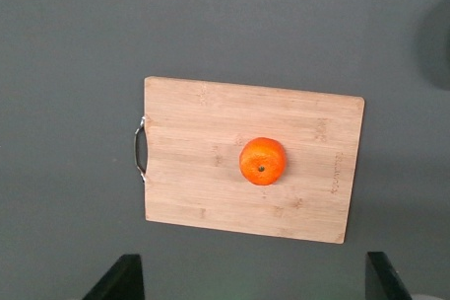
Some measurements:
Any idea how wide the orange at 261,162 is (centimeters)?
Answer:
Approx. 6.8 cm
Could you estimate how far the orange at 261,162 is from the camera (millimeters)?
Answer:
Approx. 537 mm
